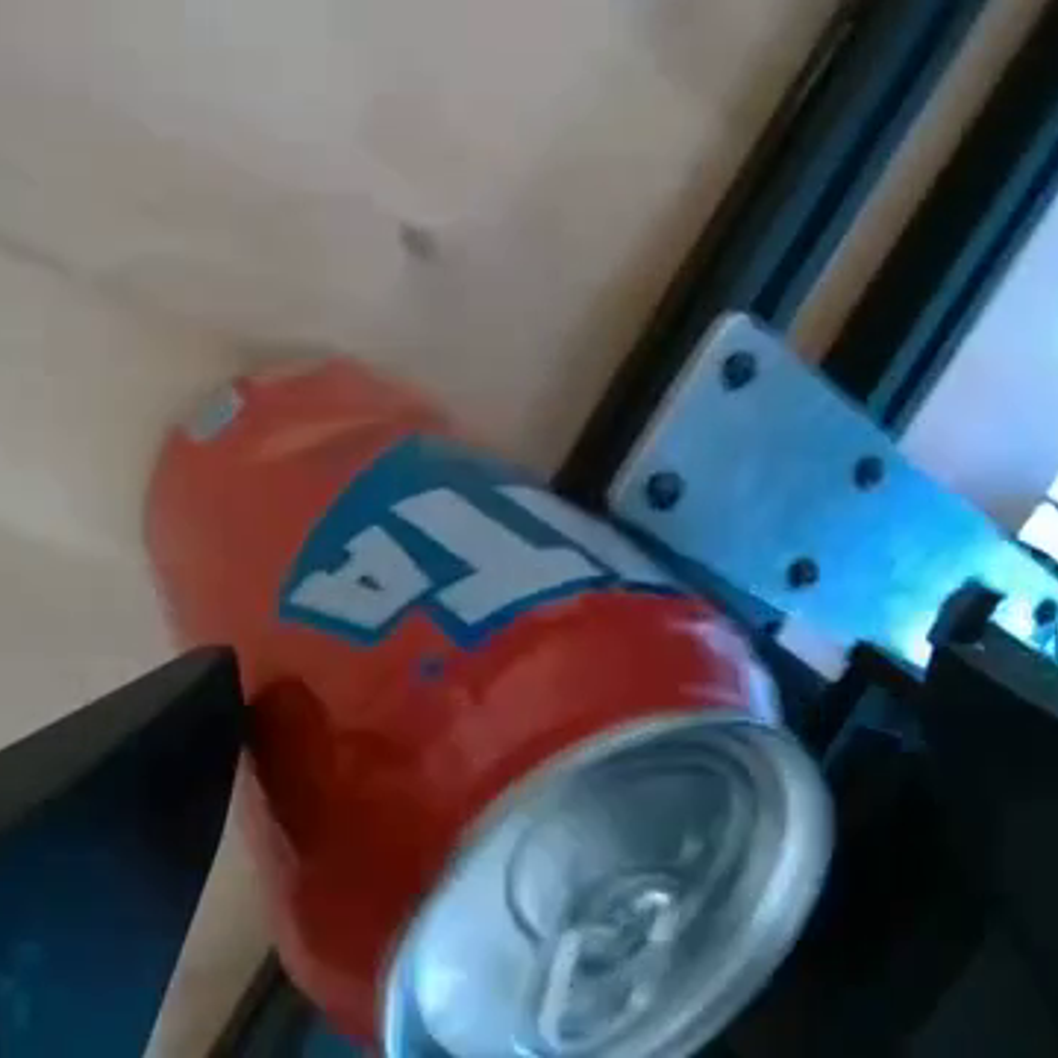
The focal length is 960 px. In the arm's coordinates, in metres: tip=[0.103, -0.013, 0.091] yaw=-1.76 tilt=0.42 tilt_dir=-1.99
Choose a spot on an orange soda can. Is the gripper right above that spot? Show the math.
Orange soda can: pixel (454, 706)
Spot straight below the gripper: (354, 401)
Error right in the picture ≈ -0.020 m (measured in the arm's xy plane; from this camera angle, the point appears right of the landing spot)
Error up in the picture ≈ 0.007 m (measured in the arm's xy plane; from this camera angle, the point appears below the landing spot)
Picture right, in the arm's axes = (cos(yaw), sin(yaw)) = (cos(-1.76), sin(-1.76)) = (-0.188, -0.982)
Picture up, in the arm's axes = (-sin(yaw), cos(yaw)) = (0.982, -0.188)
Move = error right × picture right + error up × picture up = -0.020 × (-0.188, -0.982) + 0.007 × (0.982, -0.188) = (0.011, 0.018) m
Goal = tip + move = (0.103, -0.013) + (0.011, 0.018) = (0.114, 0.005) m
Length of the move = √(0.011² + 0.018²) = 0.021 m
Lined up (within 0.02 m)? 0.021 ≥ 0.02, so no
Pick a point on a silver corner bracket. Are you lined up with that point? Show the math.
Silver corner bracket: pixel (809, 504)
Spot straight below the gripper: (354, 401)
Error right in the picture ≈ 0.108 m
Error up in the picture ≈ -0.034 m
Picture right, in the arm's axes = (cos(yaw), sin(yaw)) = (cos(-1.76), sin(-1.76)) = (-0.188, -0.982)
Picture up, in the arm's axes = (-sin(yaw), cos(yaw)) = (0.982, -0.188)
Move = error right × picture right + error up × picture up = 0.108 × (-0.188, -0.982) + (-0.034) × (0.982, -0.188) = (-0.054, -0.100) m
Goal = tip + move = (0.103, -0.013) + (-0.054, -0.100) = (0.049, -0.113) m
Length of the move = √((-0.054)² + (-0.100)²) = 0.114 m
Lined up (within 0.02 m)? 0.114 ≥ 0.02, so no
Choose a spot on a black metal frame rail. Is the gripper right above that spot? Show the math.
Black metal frame rail: pixel (956, 204)
Spot straight below the gripper: (354, 401)
Error right in the picture ≈ 0.157 m
Error up in the picture ≈ 0.033 m
Picture right, in the arm's axes = (cos(yaw), sin(yaw)) = (cos(-1.76), sin(-1.76)) = (-0.188, -0.982)
Picture up, in the arm's axes = (-sin(yaw), cos(yaw)) = (0.982, -0.188)
Move = error right × picture right + error up × picture up = 0.157 × (-0.188, -0.982) + 0.033 × (0.982, -0.188) = (0.003, -0.160) m
Goal = tip + move = (0.103, -0.013) + (0.003, -0.160) = (0.106, -0.173) m
Length of the move = √(0.003² + (-0.160)²) = 0.160 m
Lined up (within 0.02 m)? 0.160 ≥ 0.02, so no
